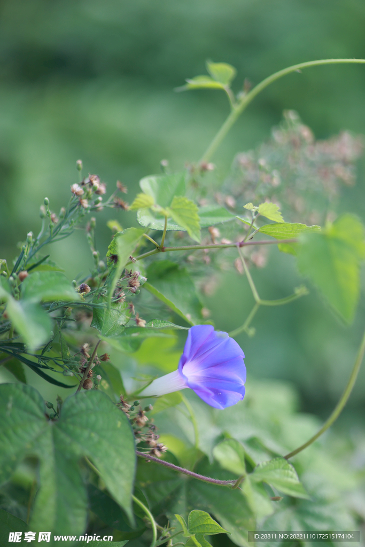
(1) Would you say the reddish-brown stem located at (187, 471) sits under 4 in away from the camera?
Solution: No
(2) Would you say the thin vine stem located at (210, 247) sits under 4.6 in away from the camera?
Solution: No
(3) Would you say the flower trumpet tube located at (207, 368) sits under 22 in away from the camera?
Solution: Yes
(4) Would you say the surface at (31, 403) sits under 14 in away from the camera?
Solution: Yes
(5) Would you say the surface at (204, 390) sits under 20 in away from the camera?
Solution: Yes
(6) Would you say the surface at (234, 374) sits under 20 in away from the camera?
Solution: Yes
